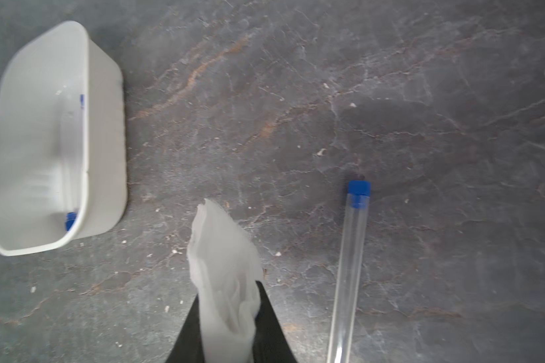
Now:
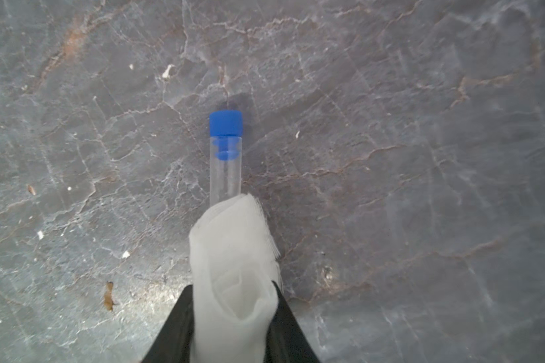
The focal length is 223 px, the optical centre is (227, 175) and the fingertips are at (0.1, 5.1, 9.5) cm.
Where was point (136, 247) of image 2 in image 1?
[285, 250]
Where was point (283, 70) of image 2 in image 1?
[399, 161]
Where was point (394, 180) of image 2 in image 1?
[482, 244]
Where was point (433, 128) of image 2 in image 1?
[516, 213]
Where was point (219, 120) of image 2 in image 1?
[355, 185]
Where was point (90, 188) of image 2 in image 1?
[262, 210]
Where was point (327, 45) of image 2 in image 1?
[431, 150]
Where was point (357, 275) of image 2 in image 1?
[450, 306]
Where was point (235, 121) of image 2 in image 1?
[366, 186]
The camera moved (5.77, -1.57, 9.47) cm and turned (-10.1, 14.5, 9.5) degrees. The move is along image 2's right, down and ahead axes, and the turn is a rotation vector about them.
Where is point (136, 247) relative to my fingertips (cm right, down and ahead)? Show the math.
Same point in image 1: (285, 250)
Lens distortion: small
Without the rotation = (285, 250) rotated by (10.1, -14.5, -9.5) degrees = (234, 201)
Parallax in x = 234 - 136 = 98 px
Pixels from centre = 234 - 227 = 7 px
Depth = (focal length * move right - pixels from centre * move ahead) / parallax = (223 * 5.77 - 7 * 9.47) / 98 = (1286.71 - 66.29) / 98 = 1220.42 / 98 = 12.5 cm
Right of the camera ~ -5.1 cm
Down from the camera ~ 3.7 cm
From the fingertips = (right, down, depth) - fingertips = (-5.1, 3.7, 12.5) - (0.1, 5.1, 9.5) = (-5.2, -1.4, 3.0) cm
Is that point where the fingertips would close? no
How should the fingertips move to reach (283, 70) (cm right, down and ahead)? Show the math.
Same point in image 1: (399, 161)
Lens distortion: small
Without the rotation = (399, 161) rotated by (10.1, -14.5, -9.5) degrees = (320, 104)
Parallax in x = 320 - 283 = 37 px
Pixels from centre = 320 - 227 = 93 px
Depth = (focal length * move right - pixels from centre * move ahead) / parallax = (223 * 5.77 - 93 * 9.47) / 37 = (1286.71 - 880.71) / 37 = 406 / 37 = 11.0 cm
Right of the camera ~ 2.8 cm
Down from the camera ~ -4.9 cm
From the fingertips = (right, down, depth) - fingertips = (2.8, -4.9, 11.0) - (0.1, 5.1, 9.5) = (2.7, -10.0, 1.5) cm
Is that point where the fingertips would close? no
